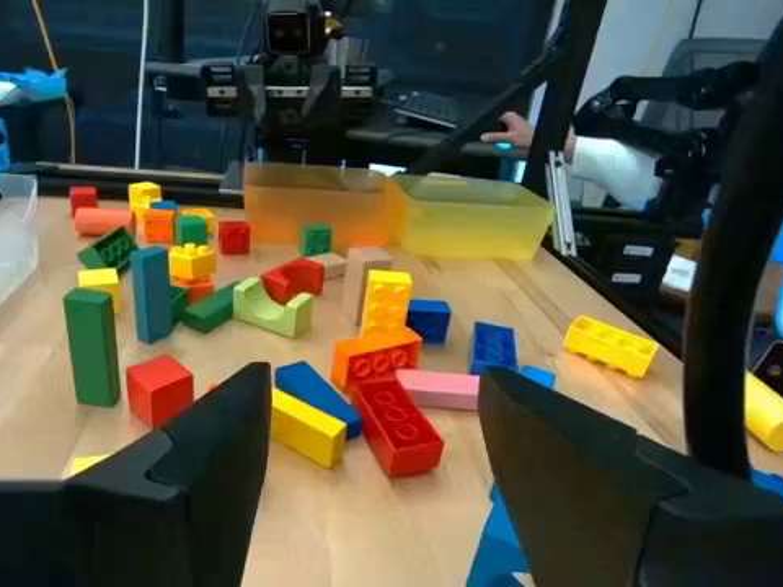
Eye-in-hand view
The blue block seen at (x=297, y=380) sideways from the fingers: how far, in m?
Answer:
About 0.022 m left, I think.
how far in front of the tool tip is the blue block seen at (x=297, y=380), along the approach
(in m)
Answer:
0.220 m.
Where does the green block seen at (x=87, y=302) sit, left or right, with respect to the gripper?
Answer:
It's left for the green block seen at (x=87, y=302).
How far away along the pointing direction is the green block seen at (x=87, y=302) from the gripper fingertips, in m?
Answer:
Roughly 0.191 m ahead of the tips.
